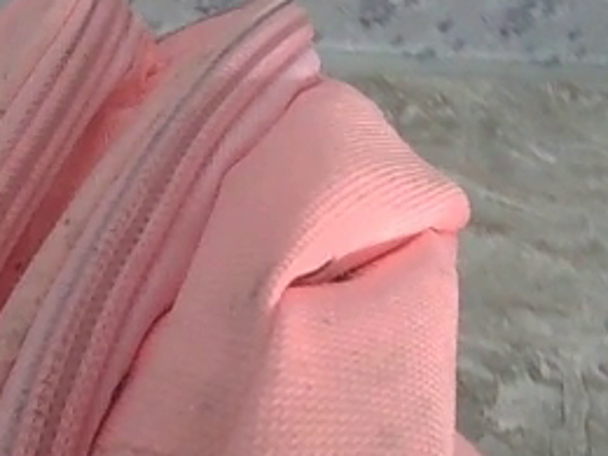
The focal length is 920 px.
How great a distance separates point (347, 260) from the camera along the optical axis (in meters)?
0.089

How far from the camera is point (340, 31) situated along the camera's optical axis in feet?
2.089

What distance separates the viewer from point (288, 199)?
91 millimetres

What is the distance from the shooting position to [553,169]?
0.670 m

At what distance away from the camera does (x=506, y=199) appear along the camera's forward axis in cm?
63.6

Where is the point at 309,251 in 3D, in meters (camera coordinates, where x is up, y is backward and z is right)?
(-0.002, -0.086, 0.000)

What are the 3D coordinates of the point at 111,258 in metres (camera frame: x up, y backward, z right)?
(-0.003, -0.093, -0.020)

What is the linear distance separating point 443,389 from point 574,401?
1.734 feet

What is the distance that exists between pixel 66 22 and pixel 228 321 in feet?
0.167

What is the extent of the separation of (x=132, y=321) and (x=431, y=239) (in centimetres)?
3.1

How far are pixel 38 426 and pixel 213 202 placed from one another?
30 mm

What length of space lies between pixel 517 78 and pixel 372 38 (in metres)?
0.118

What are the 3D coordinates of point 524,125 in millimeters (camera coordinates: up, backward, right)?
(69, -680, 150)

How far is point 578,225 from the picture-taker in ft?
2.144

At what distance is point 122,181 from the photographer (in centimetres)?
9.7

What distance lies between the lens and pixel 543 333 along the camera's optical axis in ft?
1.944

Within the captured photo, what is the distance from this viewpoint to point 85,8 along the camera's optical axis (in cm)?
11.6
